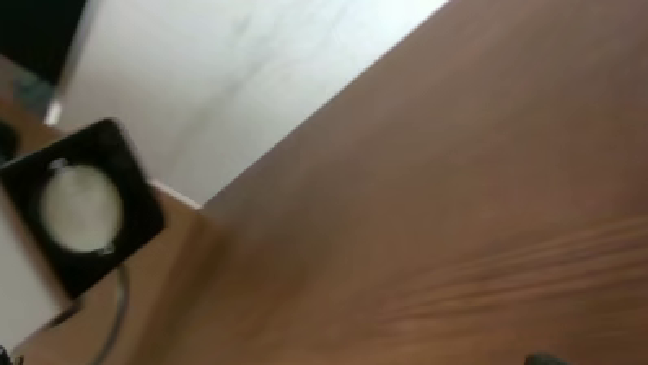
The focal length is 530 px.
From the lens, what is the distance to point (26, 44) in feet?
3.043

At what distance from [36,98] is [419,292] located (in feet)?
3.203

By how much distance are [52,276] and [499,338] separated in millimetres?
236

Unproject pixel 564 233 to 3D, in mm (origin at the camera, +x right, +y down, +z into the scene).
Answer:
(132, 29, 308)

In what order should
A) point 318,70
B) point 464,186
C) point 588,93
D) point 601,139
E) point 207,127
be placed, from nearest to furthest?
point 601,139 → point 588,93 → point 464,186 → point 318,70 → point 207,127

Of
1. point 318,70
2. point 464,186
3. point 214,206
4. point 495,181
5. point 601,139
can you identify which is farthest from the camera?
point 214,206

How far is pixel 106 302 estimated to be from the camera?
0.979 meters

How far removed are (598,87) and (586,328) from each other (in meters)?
0.162

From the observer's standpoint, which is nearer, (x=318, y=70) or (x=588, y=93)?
(x=588, y=93)

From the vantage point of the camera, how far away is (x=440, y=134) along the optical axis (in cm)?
48.0

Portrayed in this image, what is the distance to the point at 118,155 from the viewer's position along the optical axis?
27.2 cm

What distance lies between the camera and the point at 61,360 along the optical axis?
2.943 feet

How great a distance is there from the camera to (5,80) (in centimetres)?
102.3

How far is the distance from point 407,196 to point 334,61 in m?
0.341

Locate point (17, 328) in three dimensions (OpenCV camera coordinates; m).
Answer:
(-0.131, 0.063, 0.213)

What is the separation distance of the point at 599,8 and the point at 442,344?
0.853ft

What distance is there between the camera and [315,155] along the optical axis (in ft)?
2.375

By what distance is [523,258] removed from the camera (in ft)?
1.057

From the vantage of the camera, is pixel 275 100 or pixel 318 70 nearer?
pixel 318 70

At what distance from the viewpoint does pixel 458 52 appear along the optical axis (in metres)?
0.537

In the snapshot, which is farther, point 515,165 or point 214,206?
point 214,206

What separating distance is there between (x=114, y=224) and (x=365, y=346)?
21.8 centimetres

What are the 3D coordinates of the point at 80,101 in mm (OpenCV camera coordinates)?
(-477, -158, 991)
